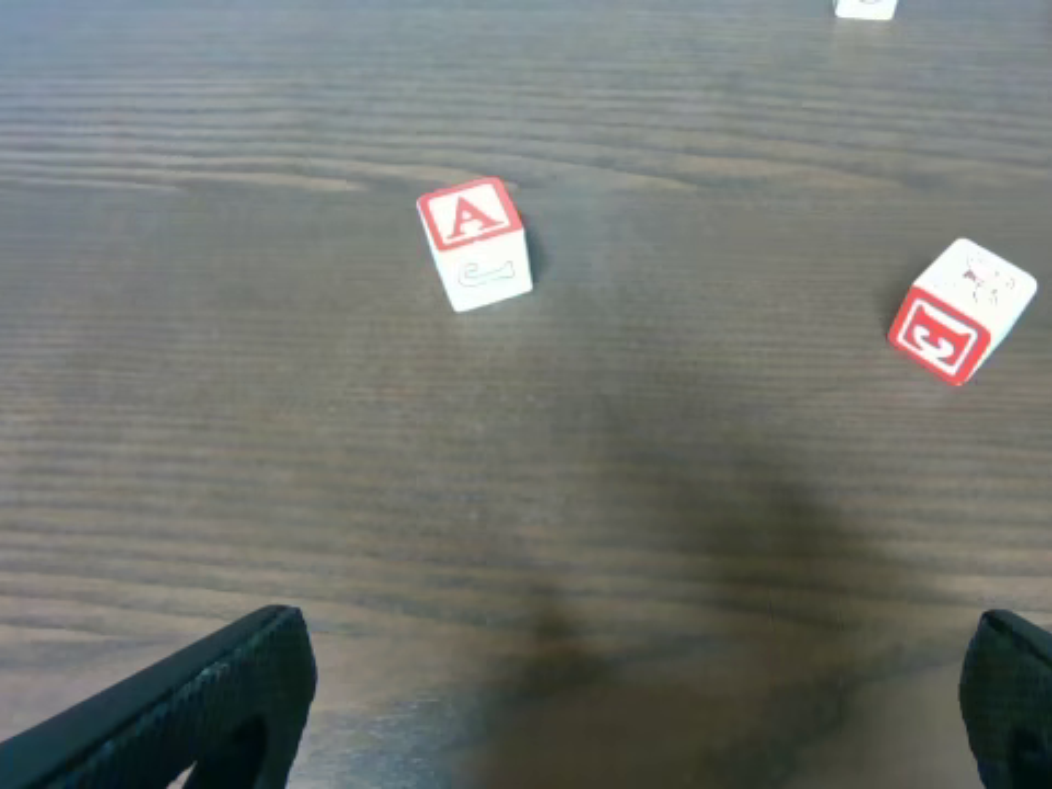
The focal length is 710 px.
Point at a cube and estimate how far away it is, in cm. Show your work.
Position in the image: (969, 296)
Edges: (923, 363), (996, 257)
Span in the image = √((996 - 923)² + (363 - 257)²) = 129 px
Physical span ≈ 4.1 cm
Depth = focal length × physical span / span in the image = 710 × 4.1 / 129 = 22.6 cm
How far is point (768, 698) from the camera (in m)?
0.184
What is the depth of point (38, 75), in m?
0.330
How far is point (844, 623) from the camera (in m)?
0.195
